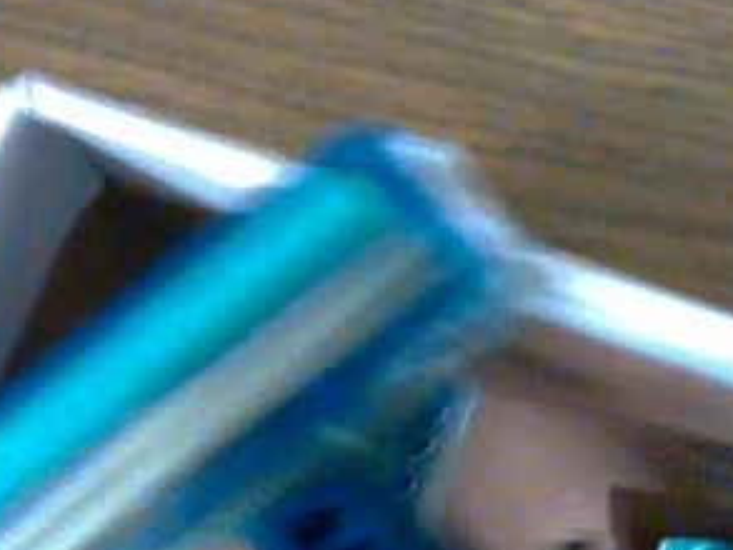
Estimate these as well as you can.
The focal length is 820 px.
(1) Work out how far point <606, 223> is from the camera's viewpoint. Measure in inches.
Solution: 5.6 in
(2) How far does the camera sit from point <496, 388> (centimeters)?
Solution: 13.4 cm
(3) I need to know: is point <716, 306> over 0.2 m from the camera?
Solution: no
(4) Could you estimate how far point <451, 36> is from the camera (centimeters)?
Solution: 15.2 cm
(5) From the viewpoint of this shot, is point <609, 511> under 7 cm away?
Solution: no
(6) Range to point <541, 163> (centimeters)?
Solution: 14.5 cm
